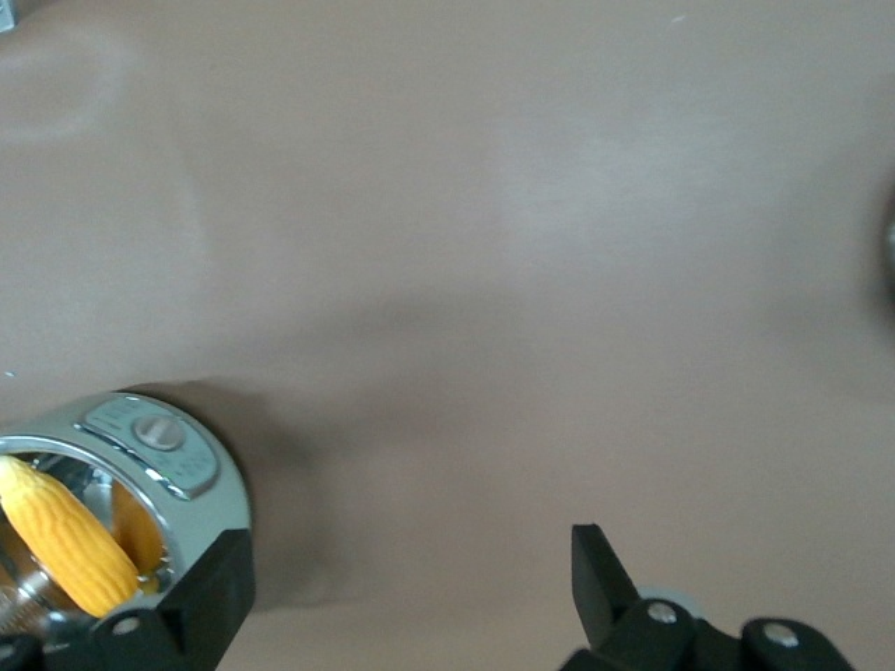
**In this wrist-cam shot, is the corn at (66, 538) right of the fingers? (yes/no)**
No.

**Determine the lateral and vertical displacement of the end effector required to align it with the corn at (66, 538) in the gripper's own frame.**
Left: 297 millimetres, then down: 133 millimetres.

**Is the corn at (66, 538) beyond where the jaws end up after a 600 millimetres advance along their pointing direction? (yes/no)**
No.

